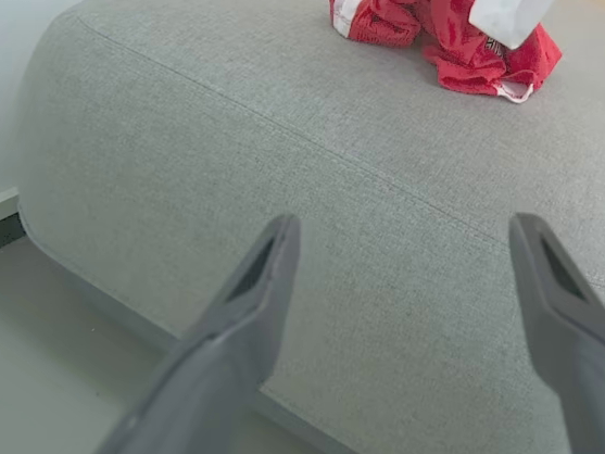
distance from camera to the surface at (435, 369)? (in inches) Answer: 13.9 in
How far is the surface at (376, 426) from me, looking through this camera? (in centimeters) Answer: 40.1 cm
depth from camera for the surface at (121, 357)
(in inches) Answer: 22.3 in
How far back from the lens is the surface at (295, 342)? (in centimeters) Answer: 40.6 cm
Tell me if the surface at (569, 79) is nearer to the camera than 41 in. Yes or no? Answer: Yes
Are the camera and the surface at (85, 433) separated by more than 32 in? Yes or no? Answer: No
